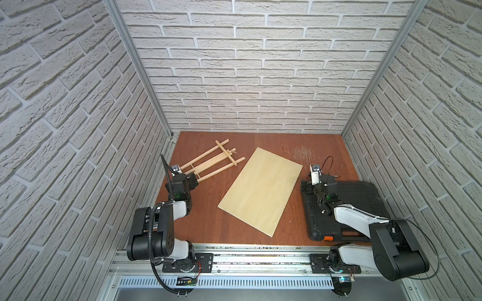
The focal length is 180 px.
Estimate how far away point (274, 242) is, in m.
0.817
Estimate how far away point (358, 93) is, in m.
1.026
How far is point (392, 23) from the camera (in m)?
0.766
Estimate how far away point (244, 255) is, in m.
0.784
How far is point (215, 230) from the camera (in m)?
0.848
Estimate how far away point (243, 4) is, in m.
0.712
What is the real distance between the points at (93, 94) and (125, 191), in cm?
42.5
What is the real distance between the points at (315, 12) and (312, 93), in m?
0.395
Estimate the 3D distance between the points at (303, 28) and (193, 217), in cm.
99.0
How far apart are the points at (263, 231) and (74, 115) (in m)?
0.819
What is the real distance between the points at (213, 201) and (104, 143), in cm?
52.3
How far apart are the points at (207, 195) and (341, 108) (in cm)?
94.0
